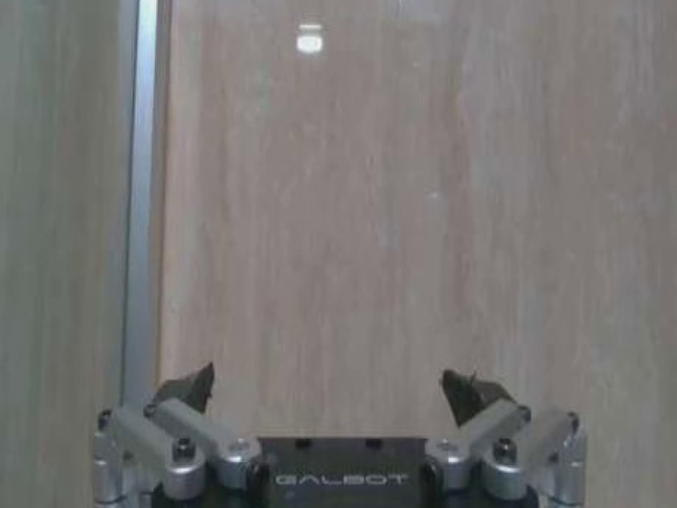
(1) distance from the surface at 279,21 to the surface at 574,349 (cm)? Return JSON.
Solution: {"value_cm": 42.7}
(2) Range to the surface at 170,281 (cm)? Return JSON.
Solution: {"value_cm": 49.9}
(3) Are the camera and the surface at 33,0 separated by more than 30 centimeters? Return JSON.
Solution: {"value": true}
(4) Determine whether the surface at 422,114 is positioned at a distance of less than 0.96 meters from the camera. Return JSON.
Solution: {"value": true}
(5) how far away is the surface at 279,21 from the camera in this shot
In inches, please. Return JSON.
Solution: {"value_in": 21.6}
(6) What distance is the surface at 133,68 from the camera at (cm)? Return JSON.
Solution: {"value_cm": 48.2}
